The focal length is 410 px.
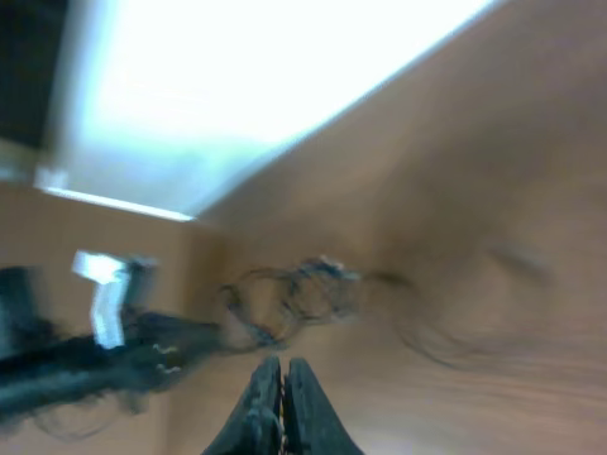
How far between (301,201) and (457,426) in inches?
16.86

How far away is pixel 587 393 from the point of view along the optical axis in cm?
32.4

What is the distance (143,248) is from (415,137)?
0.866 metres

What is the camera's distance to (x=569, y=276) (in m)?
0.352

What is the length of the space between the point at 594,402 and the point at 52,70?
861 millimetres

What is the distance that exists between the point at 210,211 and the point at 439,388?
79.0 centimetres

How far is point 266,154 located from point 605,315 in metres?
0.650

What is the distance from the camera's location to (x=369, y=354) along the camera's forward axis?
0.515 m

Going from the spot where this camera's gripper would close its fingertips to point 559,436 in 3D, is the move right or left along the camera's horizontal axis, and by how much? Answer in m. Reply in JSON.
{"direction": "right", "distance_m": 0.207}

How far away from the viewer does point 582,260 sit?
0.347 m

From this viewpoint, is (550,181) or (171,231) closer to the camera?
(550,181)

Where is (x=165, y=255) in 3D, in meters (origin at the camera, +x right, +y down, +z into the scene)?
(-0.400, 0.082, 1.169)

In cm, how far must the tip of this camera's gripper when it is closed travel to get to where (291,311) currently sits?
58.9

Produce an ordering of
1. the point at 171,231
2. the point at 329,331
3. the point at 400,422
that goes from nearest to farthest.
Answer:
1. the point at 400,422
2. the point at 329,331
3. the point at 171,231

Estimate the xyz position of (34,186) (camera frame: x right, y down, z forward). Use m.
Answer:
(-0.689, -0.105, 1.017)

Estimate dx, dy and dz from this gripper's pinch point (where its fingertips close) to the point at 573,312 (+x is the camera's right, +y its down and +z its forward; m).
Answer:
(0.225, 0.035, 0.249)

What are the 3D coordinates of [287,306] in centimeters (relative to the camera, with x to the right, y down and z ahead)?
(-2.7, 13.1, 68.1)

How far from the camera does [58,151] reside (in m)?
0.875

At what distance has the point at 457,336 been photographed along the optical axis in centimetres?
42.3

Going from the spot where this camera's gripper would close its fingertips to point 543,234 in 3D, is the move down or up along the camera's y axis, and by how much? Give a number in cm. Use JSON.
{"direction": "up", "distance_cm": 2.8}

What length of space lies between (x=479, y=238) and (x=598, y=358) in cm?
14.5

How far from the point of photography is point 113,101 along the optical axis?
69.5cm

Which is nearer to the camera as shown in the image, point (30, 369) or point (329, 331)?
point (30, 369)

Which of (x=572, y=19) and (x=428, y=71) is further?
(x=428, y=71)

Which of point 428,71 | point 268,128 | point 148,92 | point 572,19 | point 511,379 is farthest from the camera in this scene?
point 268,128

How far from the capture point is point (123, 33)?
54.4cm

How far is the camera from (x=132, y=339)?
353mm
